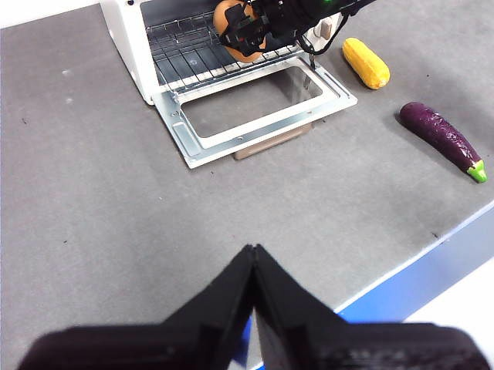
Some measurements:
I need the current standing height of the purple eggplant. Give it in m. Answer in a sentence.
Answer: It's 0.036 m tall.
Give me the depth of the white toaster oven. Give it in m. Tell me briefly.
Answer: Maybe 0.622 m.
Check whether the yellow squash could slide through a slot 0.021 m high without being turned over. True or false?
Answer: false
